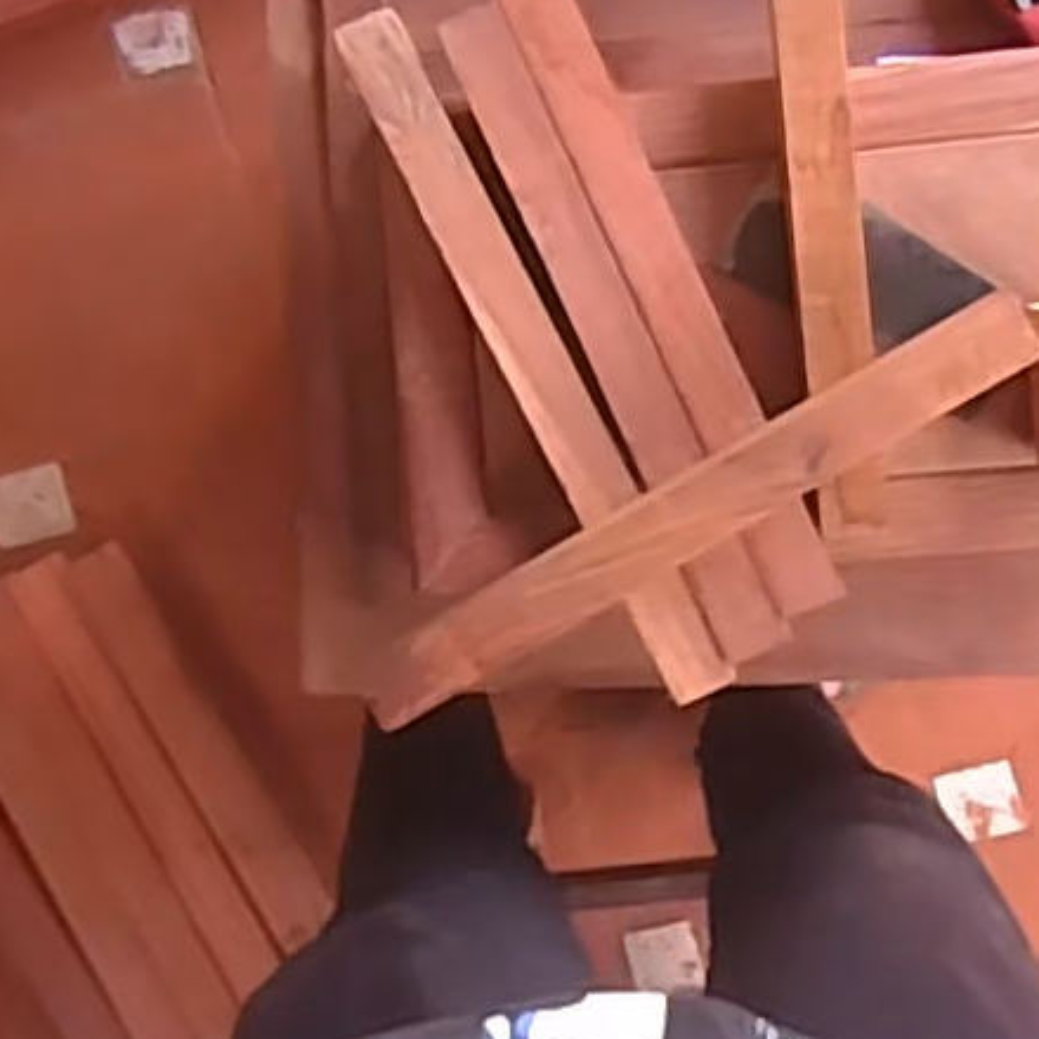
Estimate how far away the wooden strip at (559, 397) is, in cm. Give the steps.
Opposite edges: (385, 8), (678, 699)
Real span ≈ 35.5 cm
Span in the image = √((678 - 385)² + (699 - 8)²) = 751 px
Focal length ≈ 1460 px
Distance from the camera = focal length × real span / span in the image = 1460 × 35.5 / 751 = 69.0 cm
